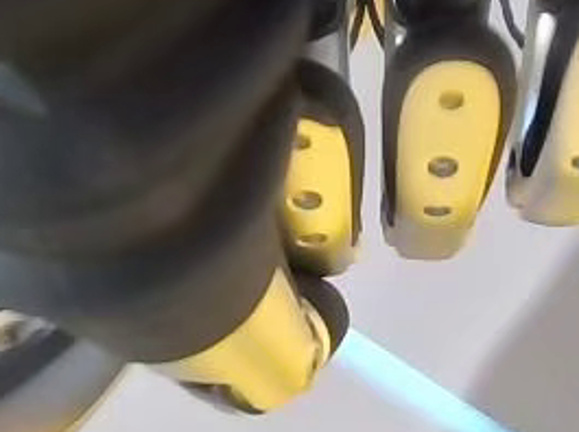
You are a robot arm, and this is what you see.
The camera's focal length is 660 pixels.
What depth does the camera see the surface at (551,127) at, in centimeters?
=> ~9.0 cm
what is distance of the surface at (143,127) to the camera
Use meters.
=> ~0.065 m
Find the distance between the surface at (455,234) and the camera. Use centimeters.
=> ~10.5 cm
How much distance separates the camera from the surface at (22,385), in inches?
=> ~9.1 in
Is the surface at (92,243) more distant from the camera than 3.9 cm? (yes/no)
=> Yes
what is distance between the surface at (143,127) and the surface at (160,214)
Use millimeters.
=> ~12 mm
